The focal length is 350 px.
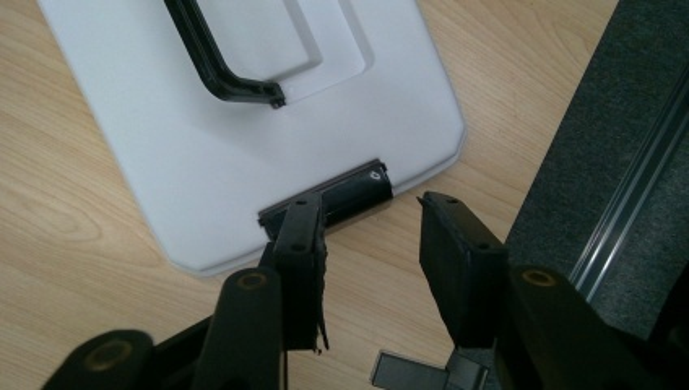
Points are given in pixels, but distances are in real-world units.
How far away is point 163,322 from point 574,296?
0.211m

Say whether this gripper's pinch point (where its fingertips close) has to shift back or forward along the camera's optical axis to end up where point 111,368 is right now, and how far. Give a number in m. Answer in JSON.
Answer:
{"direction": "back", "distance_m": 0.060}

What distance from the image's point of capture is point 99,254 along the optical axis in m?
0.200

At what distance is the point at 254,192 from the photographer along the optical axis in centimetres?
18.4

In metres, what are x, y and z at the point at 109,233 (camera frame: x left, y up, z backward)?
(0.133, -0.022, -0.200)

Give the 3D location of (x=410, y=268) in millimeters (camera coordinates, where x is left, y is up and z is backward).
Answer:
(-40, -45, -215)

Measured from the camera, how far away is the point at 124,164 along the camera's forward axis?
18.0 centimetres

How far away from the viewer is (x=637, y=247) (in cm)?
91.8

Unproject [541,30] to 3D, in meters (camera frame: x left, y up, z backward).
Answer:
(-0.121, 0.101, -0.214)

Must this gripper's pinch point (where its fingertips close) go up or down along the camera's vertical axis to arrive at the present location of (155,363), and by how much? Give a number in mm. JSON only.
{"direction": "down", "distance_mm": 22}

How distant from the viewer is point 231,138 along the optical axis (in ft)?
0.598

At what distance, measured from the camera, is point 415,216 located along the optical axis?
214mm

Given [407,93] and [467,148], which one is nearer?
[407,93]

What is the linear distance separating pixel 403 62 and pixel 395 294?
135 mm

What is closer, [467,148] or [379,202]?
[379,202]

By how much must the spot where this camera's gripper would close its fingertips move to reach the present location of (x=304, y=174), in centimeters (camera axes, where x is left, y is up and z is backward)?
(2.9, 1.7, -7.3)

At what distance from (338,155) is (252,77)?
0.196ft

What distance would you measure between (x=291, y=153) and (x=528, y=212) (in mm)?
869

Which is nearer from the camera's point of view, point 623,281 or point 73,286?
point 73,286

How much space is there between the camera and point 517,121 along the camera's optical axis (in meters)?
0.215

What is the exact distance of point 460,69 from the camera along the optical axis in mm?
211

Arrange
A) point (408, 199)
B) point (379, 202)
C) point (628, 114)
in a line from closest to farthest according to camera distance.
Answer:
point (379, 202) < point (408, 199) < point (628, 114)

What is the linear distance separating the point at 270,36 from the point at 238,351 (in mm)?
169

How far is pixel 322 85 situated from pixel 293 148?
0.038 m

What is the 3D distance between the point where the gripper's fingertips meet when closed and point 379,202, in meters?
0.075

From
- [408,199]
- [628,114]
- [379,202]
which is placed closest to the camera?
[379,202]

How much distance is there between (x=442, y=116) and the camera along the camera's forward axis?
19.2 centimetres
